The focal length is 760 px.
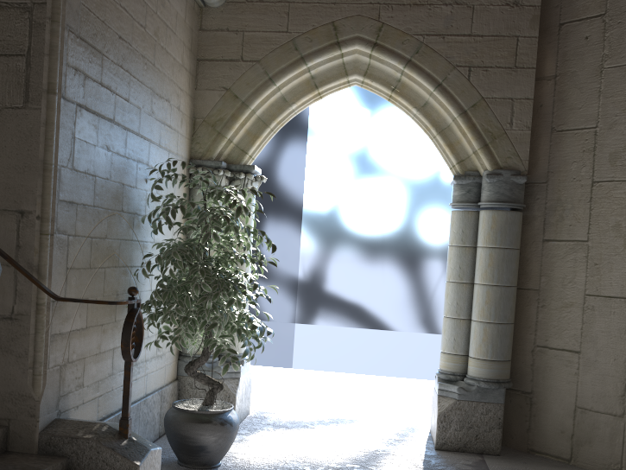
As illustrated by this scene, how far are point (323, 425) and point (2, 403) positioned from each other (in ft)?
8.89

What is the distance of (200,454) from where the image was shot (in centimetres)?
388

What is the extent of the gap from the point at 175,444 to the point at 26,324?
1.29m

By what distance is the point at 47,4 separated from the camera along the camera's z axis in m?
2.98

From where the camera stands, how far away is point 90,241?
11.0 ft

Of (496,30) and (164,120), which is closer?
(164,120)

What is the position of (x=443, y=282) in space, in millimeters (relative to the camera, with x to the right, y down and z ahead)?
(1127, 417, 6654)

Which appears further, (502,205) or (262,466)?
(502,205)

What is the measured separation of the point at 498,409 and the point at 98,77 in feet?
10.00

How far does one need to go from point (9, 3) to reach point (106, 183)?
0.88 metres

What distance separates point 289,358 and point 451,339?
629 cm

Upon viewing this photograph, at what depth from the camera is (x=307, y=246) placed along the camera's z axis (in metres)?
6.78

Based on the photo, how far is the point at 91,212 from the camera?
337 centimetres

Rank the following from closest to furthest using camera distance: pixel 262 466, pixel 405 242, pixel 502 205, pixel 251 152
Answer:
pixel 262 466
pixel 502 205
pixel 251 152
pixel 405 242

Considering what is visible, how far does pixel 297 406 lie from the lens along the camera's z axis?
5.84m

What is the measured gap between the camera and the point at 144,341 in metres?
4.21

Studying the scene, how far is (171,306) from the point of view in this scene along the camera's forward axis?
3745 mm

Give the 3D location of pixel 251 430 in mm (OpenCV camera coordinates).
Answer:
(-400, 1276, 4907)

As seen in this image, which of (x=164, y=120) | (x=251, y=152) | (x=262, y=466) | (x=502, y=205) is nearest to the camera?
(x=262, y=466)

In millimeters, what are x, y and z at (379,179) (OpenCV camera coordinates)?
(576, -480, 6739)

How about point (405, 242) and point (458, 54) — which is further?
point (405, 242)

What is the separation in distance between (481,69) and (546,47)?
506mm

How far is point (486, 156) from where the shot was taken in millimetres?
4809
